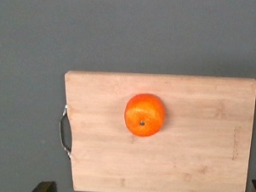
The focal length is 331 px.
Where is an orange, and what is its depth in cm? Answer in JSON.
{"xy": [144, 114], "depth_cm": 52.6}
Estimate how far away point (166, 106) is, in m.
0.578
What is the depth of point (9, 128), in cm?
61.9
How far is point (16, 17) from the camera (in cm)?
55.8
